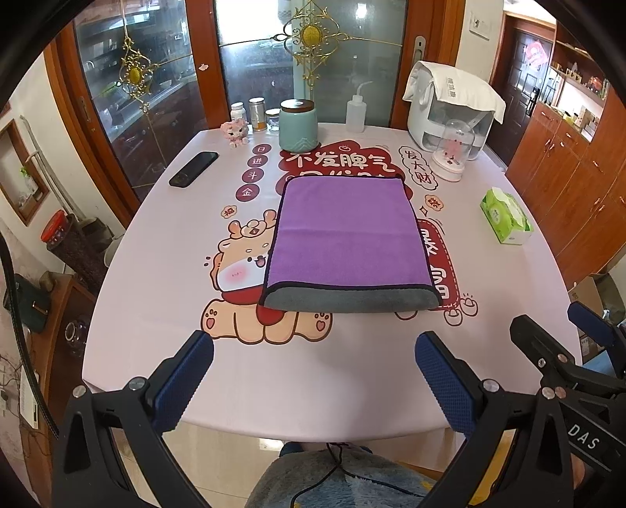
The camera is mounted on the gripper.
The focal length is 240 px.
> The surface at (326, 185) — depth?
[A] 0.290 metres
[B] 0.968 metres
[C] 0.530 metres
C
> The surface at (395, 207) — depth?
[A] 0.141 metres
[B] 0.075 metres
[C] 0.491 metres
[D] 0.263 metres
C
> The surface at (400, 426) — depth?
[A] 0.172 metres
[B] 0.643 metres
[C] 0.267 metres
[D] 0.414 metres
C
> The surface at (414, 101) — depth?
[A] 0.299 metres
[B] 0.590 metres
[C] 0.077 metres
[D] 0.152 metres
B
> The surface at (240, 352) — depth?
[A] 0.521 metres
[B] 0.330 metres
B
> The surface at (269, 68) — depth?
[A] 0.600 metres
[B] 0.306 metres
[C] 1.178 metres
A
